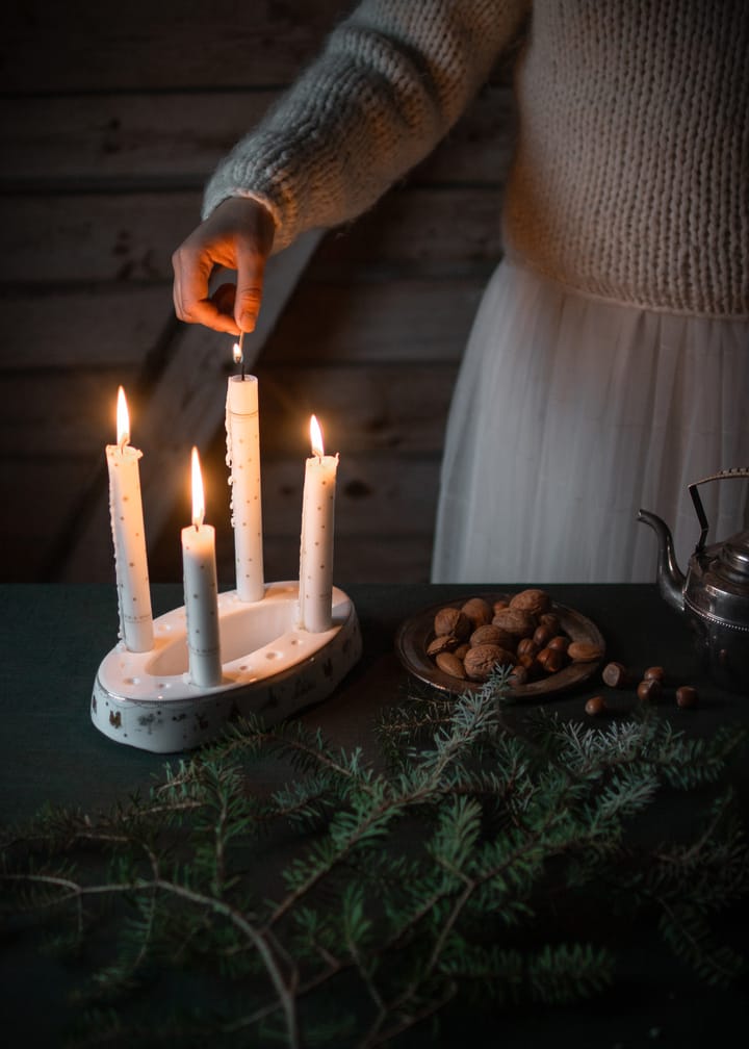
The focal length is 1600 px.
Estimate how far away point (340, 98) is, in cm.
142.4
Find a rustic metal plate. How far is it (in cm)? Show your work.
Pixel: (446, 683)
Opposite edges: (395, 647), (601, 656)
Apparent size = √((601 − 395)² + (656 − 647)²) = 206 px
True size ≈ 16.3 cm
Distance = focal length × true size / apparent size = 1600 × 16.3 / 206 = 126.6 cm
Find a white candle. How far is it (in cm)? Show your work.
Pixel: (129, 537)
Opposite edges: (119, 388), (137, 650)
Apparent size = √((137 − 119)² + (650 − 388)²) = 263 px
True size ≈ 19.6 cm
Distance = focal length × true size / apparent size = 1600 × 19.6 / 263 = 119.2 cm
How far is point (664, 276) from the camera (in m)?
1.472
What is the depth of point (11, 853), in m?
1.070
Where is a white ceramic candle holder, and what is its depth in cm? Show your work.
Pixel: (247, 672)
Opposite edges: (92, 716), (358, 627)
Apparent size = √((358 − 92)² + (716 − 627)²) = 280 px
True size ≈ 21.2 cm
Distance = focal length × true size / apparent size = 1600 × 21.2 / 280 = 121.1 cm
